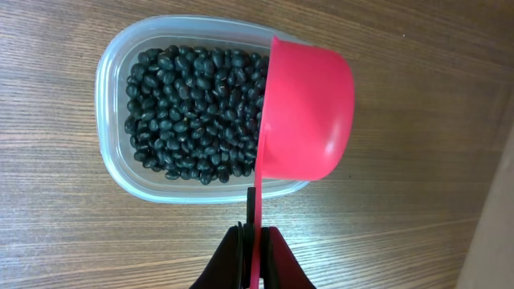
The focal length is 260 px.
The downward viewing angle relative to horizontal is 65°.
